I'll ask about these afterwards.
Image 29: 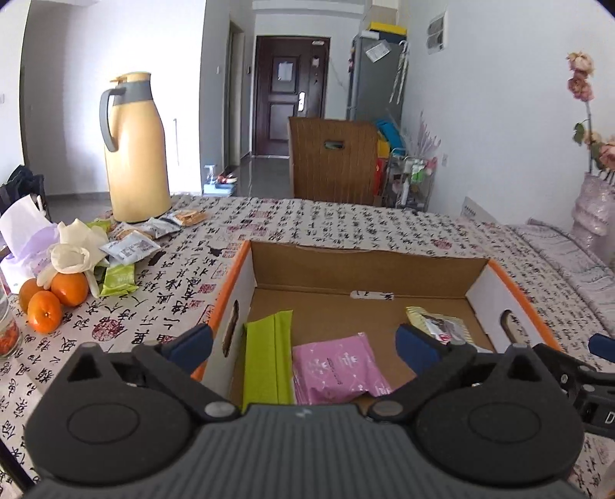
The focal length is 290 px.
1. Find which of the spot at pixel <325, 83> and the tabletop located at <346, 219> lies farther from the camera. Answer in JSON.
{"estimate": "spot at pixel <325, 83>"}
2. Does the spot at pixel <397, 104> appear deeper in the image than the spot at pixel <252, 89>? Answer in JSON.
{"estimate": false}
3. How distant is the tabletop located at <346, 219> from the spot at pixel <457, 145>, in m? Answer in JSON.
{"estimate_m": 1.46}
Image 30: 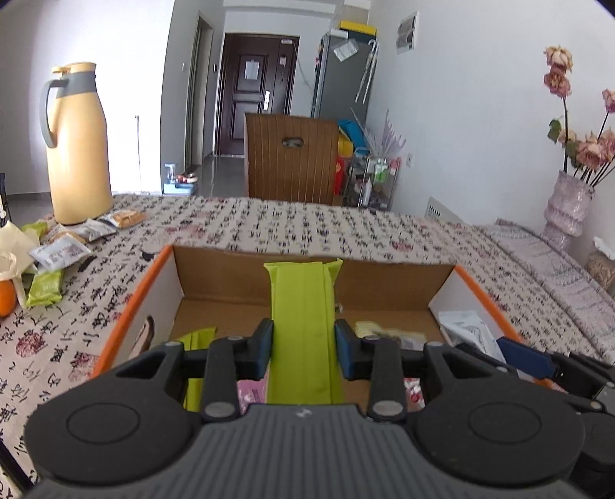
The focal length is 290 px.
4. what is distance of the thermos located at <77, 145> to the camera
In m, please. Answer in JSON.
{"estimate_m": 0.36}
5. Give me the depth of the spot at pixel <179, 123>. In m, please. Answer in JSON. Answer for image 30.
{"estimate_m": 2.68}
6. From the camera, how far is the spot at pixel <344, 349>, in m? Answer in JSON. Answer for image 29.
{"estimate_m": 0.26}
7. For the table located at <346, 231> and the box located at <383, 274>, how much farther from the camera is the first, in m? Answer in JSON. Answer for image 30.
{"estimate_m": 0.22}
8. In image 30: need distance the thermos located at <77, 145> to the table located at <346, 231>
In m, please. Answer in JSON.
{"estimate_m": 0.53}
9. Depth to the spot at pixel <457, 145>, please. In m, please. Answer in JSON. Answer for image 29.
{"estimate_m": 1.56}
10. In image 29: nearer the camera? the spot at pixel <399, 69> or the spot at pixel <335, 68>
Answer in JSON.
{"estimate": "spot at pixel <399, 69>"}
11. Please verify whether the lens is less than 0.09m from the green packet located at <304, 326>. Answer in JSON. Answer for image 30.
{"estimate": false}
